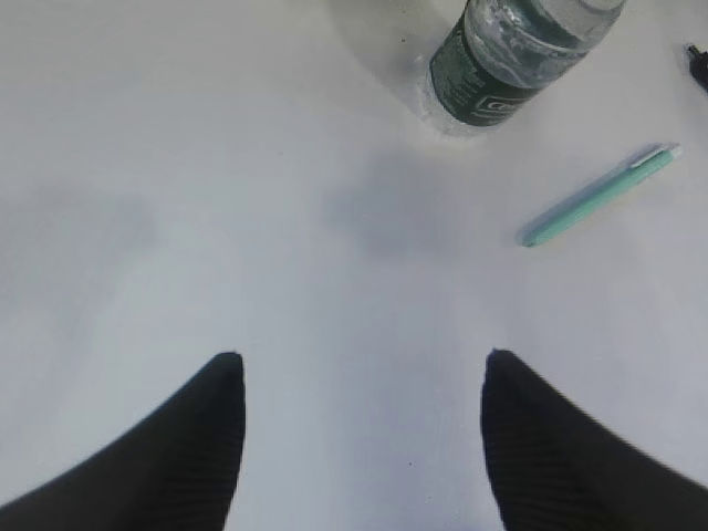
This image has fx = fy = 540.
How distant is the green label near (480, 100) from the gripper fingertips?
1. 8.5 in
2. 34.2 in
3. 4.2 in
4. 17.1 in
1
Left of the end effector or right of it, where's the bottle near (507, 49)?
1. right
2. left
1
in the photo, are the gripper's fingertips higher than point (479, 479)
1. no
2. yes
2
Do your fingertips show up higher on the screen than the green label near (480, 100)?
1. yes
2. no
2
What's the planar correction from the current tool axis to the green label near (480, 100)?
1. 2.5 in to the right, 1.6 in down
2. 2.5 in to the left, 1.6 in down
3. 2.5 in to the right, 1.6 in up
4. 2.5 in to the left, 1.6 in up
3
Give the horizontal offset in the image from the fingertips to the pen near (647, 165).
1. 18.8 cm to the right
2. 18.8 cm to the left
1
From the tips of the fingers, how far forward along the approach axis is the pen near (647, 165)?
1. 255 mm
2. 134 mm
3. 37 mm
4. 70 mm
1
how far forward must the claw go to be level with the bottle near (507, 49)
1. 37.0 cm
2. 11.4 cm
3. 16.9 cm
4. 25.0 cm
3
